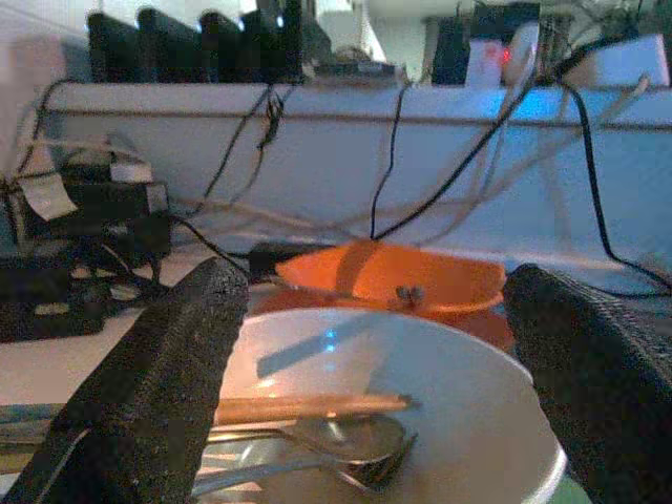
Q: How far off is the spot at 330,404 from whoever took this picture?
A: 20.4 cm
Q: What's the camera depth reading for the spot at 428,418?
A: 21.4 cm
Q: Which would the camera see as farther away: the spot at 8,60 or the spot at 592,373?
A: the spot at 8,60
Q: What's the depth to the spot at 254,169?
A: 58.1 cm
